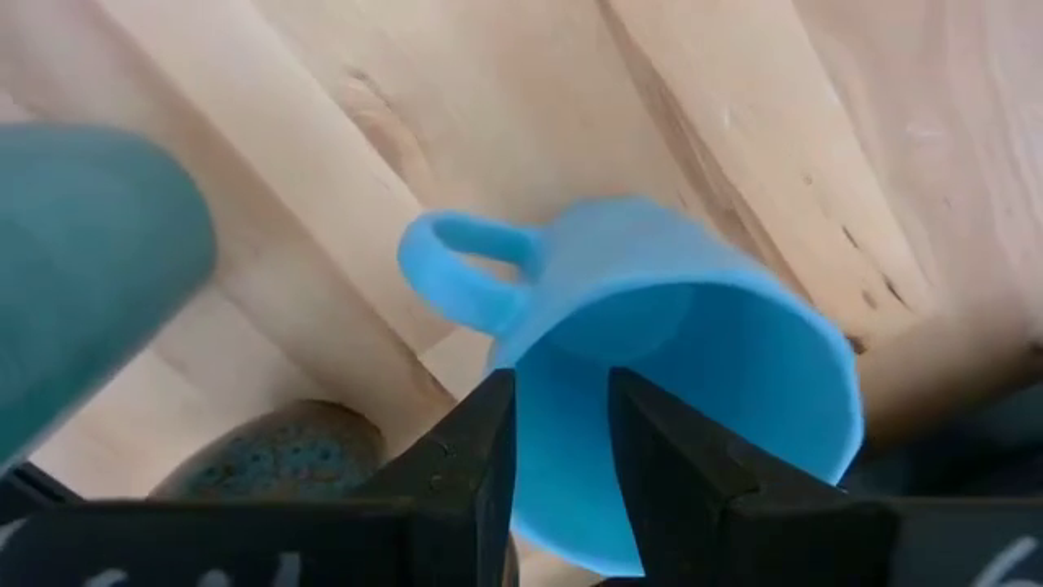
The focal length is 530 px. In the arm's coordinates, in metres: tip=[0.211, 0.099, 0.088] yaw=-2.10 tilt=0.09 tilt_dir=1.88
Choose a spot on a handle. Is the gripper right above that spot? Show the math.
Handle: at (468, 294)
Where the gripper would land: (563, 238)
Offset right in the picture ~ -0.022 m
Offset up in the picture ~ 0.014 m (measured in the arm's xy plane; from this camera angle, the point appears below the landing spot)
Picture right, in the arm's axes = (cos(yaw), sin(yaw)) = (cos(-2.10), sin(-2.10)) = (-0.505, -0.863)
Picture up, in the arm's axes = (-sin(yaw), cos(yaw)) = (0.863, -0.505)
Move = offset right * picture right + offset up * picture up = -0.022 * (-0.505, -0.863) + 0.014 * (0.863, -0.505) = (0.023, 0.012) m
New position = tip + move = (0.211, 0.099) + (0.023, 0.012) = (0.234, 0.111) m
Length of the move = sqrt(0.023**2 + 0.012**2) = 0.026 m
Lined up (within 0.02 m)? 0.026 >= 0.02, so no
